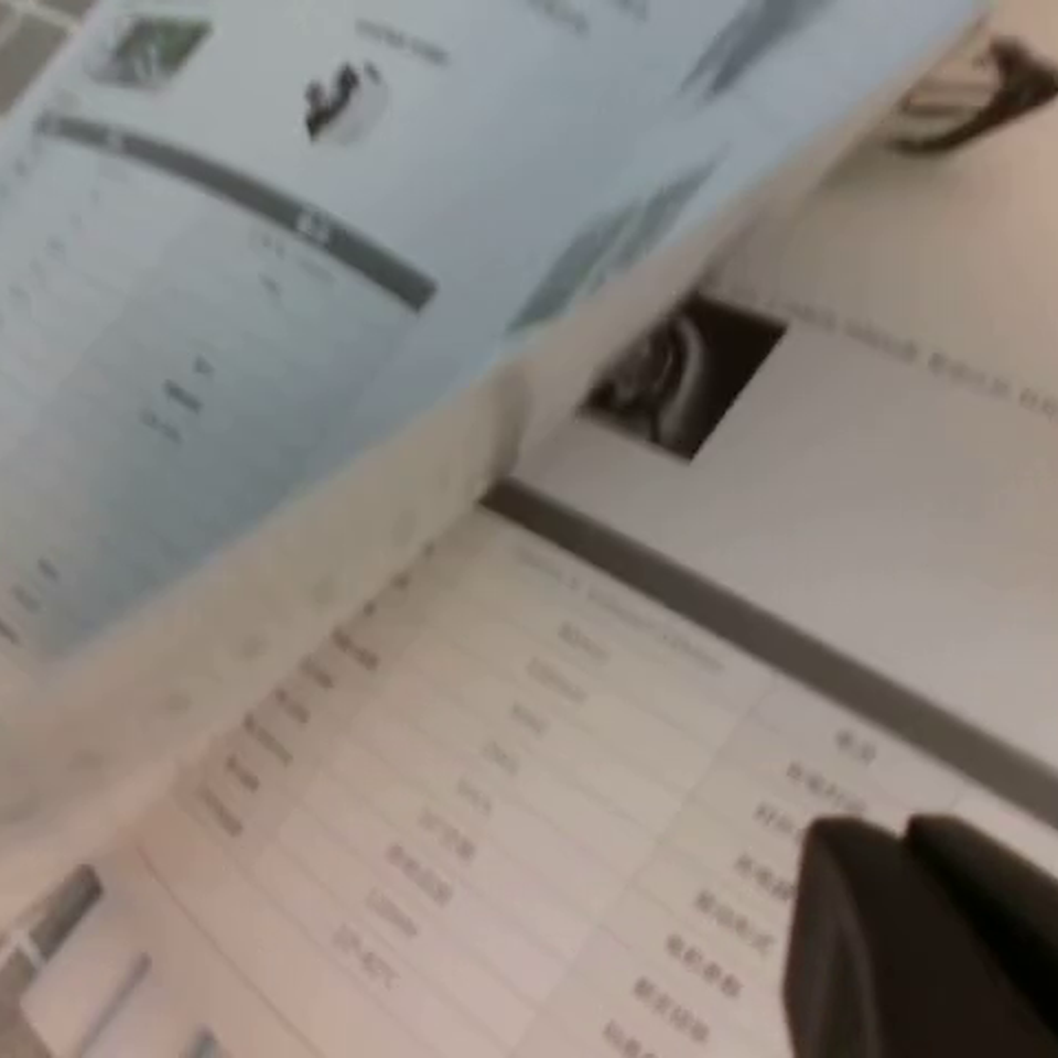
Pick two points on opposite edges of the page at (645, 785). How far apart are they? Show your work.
Actual size ≈ 14.1 cm
Endpoints: (181, 785), (979, 785)
Apparent size = 979 - 181 = 798 px
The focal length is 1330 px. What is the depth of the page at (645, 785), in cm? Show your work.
Distance = focal length × actual size / apparent size = 1330 × 14.1 / 798 = 23.5 cm
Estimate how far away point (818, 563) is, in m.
0.22
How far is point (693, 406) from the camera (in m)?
0.24
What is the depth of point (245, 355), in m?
0.29
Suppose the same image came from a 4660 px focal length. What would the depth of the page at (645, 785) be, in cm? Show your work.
Distance = focal length × actual size / apparent size = 4660 × 14.1 / 798 = 82.3 cm
